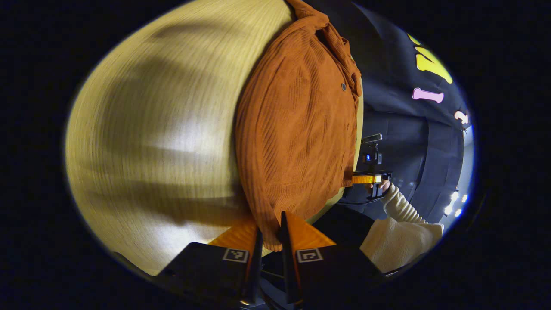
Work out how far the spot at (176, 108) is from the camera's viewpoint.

~2.6 inches

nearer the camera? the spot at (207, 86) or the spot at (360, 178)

the spot at (207, 86)

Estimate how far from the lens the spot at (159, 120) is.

~2.4 inches

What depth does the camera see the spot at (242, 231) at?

~3.7 inches

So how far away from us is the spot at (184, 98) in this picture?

~2.7 inches

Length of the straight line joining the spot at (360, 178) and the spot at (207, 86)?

~19.3 inches

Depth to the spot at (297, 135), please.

~6.0 inches

